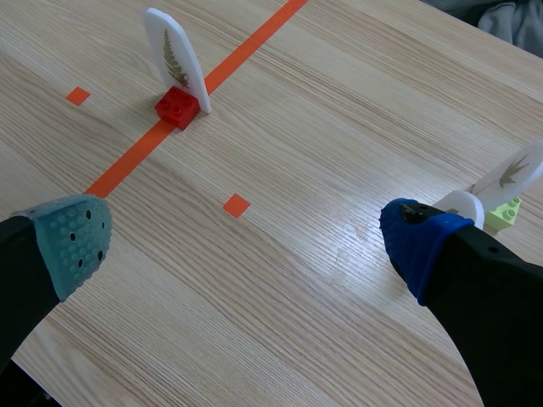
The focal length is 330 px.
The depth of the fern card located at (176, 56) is 29.6 cm.
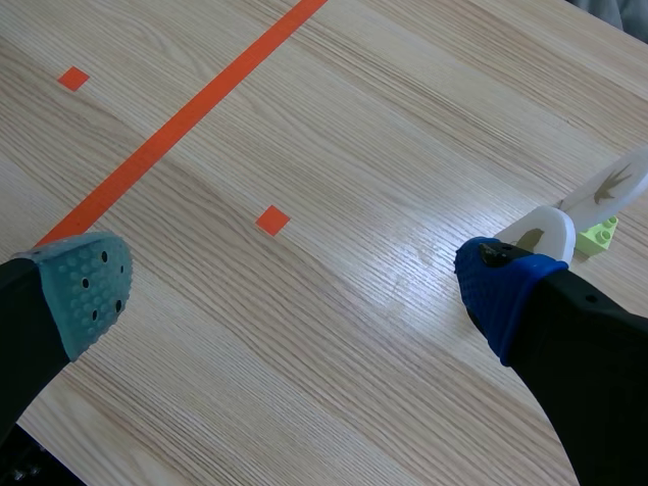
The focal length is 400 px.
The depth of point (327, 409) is 27.5 cm.
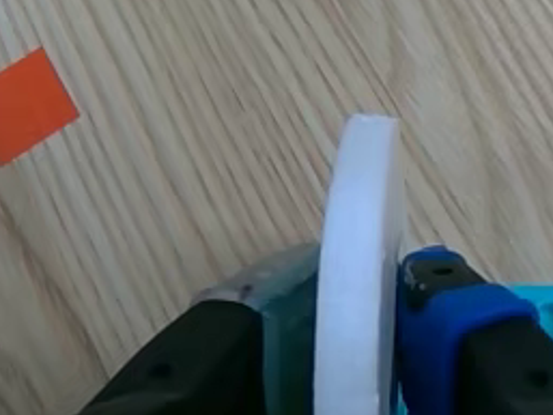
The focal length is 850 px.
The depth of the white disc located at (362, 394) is 8.8 cm.
